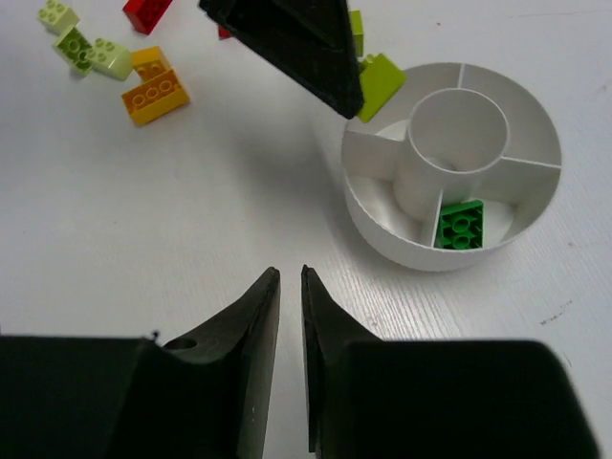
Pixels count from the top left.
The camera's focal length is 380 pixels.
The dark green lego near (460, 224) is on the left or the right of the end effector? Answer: right
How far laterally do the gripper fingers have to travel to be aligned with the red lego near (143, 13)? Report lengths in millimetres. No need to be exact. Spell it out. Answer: one hundred eighty-seven millimetres left
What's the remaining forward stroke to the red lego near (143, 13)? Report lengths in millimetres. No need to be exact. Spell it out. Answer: three hundred ninety-three millimetres
